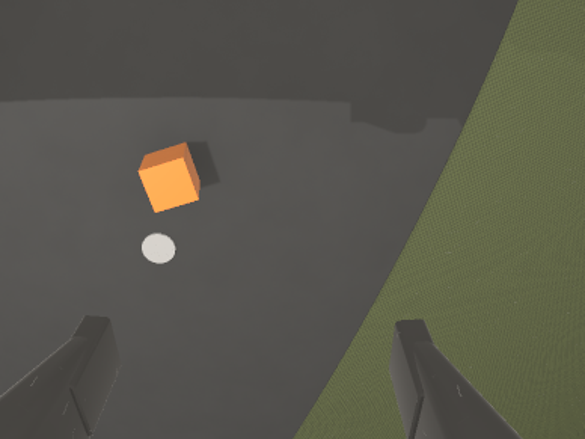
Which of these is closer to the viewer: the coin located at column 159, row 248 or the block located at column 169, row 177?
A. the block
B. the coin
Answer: A.
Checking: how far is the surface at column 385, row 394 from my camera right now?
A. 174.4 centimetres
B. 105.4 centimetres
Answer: A.
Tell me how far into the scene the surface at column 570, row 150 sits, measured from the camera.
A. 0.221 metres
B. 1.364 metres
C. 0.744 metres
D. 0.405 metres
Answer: B.
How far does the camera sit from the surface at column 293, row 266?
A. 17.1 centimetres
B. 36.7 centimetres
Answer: B.
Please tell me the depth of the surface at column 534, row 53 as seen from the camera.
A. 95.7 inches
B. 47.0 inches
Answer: B.
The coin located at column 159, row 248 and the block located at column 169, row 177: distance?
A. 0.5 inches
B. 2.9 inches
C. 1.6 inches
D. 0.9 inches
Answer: B.
